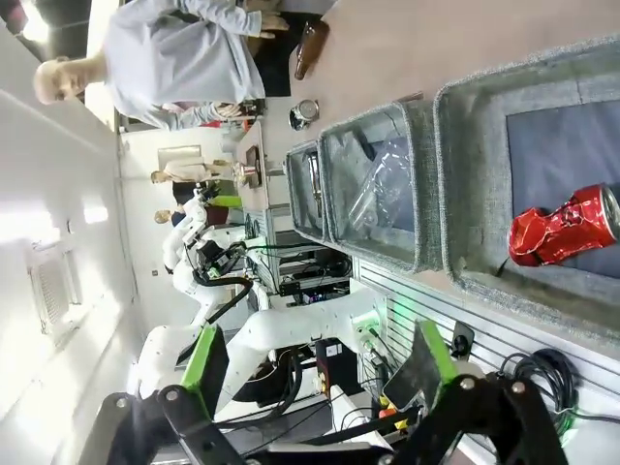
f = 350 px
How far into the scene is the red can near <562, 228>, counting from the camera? approx. 0.25 meters
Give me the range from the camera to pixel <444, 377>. approx. 0.11 meters
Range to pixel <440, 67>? approx. 0.43 meters
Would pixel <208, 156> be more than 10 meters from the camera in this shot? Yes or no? no
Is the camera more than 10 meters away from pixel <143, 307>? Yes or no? no
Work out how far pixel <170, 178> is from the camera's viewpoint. approx. 4.59 meters
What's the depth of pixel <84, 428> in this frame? approx. 2.14 meters
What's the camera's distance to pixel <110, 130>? approx. 4.58 meters
